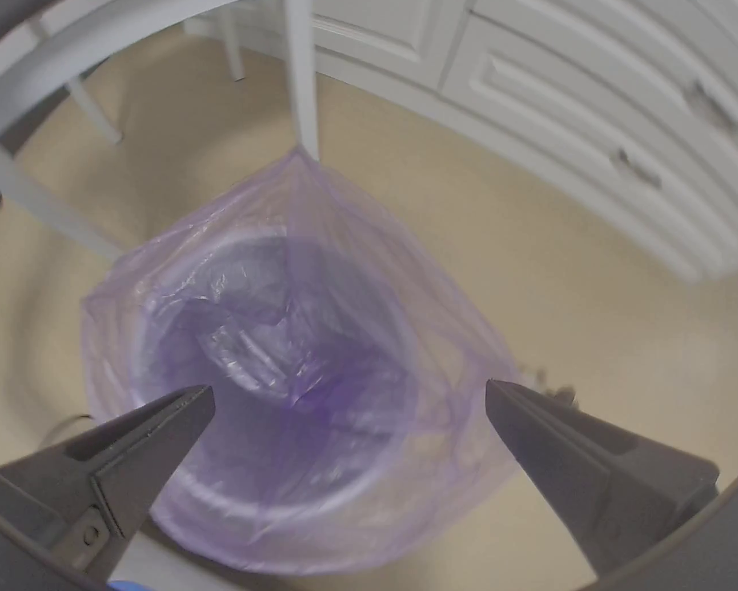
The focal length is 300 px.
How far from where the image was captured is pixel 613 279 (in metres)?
0.525

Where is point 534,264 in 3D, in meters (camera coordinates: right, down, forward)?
(0.308, -0.048, 0.513)

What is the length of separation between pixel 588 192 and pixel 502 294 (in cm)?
31.4

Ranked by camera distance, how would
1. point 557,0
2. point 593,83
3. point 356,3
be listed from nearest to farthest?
1. point 557,0
2. point 593,83
3. point 356,3

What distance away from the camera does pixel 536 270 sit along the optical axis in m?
0.511

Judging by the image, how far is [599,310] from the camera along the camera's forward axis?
0.507 meters

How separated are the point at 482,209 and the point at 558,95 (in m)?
0.242

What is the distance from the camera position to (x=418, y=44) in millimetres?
402

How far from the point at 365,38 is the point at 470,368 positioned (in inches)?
24.26

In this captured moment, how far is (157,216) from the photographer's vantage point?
1.514 feet

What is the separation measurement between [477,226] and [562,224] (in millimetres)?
198

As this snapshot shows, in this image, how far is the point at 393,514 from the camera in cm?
40.9

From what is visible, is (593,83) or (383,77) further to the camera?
(383,77)

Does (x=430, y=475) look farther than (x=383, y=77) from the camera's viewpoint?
No

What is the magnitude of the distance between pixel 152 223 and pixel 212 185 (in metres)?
0.137

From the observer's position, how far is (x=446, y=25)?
0.346m

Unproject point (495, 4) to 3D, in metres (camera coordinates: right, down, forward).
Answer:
(0.195, -0.399, 0.281)

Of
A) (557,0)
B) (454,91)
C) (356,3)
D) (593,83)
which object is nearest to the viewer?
(557,0)

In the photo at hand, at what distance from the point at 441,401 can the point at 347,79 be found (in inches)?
26.44

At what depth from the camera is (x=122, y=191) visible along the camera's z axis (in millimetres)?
461

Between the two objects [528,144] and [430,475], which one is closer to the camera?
[430,475]

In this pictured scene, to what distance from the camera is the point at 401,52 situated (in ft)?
1.413

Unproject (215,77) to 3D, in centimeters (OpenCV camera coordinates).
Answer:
(-37.6, -52.3, 54.0)
